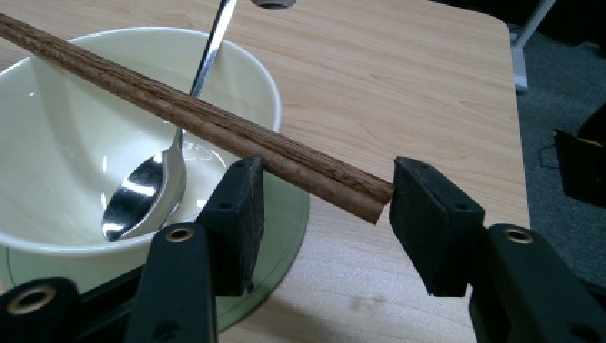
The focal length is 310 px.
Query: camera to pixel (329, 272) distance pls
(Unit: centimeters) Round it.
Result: 16 centimeters
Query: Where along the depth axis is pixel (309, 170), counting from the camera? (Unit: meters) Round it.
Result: 0.09 meters
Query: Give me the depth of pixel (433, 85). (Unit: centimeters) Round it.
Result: 26 centimeters
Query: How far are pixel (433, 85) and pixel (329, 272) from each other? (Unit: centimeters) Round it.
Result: 19 centimeters
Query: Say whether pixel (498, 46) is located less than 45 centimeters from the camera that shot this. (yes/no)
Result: yes
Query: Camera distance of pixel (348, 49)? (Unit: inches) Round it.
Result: 11 inches
